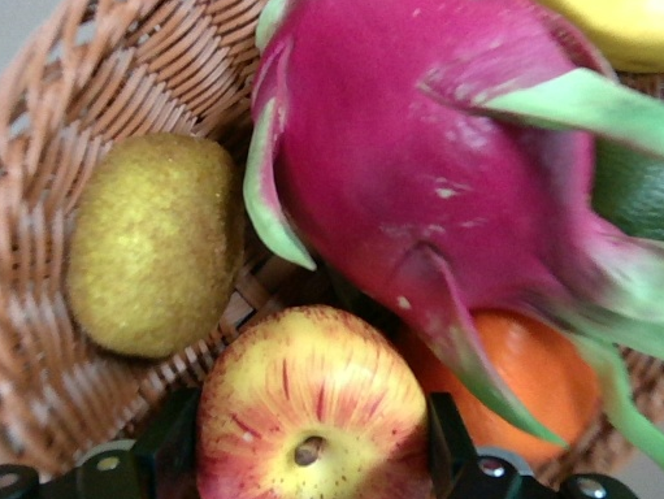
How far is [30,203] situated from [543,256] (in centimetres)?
14.1

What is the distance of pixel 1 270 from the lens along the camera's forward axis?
0.434 feet

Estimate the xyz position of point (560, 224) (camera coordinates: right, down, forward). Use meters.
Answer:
(0.061, -0.007, 0.132)

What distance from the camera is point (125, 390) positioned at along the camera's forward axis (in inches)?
6.80

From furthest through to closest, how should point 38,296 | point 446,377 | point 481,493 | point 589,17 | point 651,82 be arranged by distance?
point 651,82 > point 589,17 > point 446,377 > point 38,296 > point 481,493

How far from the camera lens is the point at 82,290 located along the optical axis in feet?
0.459

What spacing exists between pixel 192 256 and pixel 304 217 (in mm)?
33

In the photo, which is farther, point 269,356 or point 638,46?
point 638,46

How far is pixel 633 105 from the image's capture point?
0.109m

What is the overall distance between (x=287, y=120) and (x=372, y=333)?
0.064 m

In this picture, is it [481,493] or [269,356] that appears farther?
[269,356]

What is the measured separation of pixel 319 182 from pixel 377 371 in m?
0.052

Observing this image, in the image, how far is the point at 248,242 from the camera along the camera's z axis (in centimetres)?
19.9

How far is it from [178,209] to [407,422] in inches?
3.35

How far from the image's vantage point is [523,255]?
13.4 centimetres

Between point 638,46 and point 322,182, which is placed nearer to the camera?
point 322,182

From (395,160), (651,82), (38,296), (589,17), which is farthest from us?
(651,82)

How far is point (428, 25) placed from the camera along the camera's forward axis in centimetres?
12.3

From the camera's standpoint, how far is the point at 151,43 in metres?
0.152

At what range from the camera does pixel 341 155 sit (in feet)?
0.420

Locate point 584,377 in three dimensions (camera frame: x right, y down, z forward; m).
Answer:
(0.087, 0.044, 0.172)

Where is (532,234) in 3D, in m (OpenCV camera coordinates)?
(0.053, -0.004, 0.131)

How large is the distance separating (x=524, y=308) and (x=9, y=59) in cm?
20.1
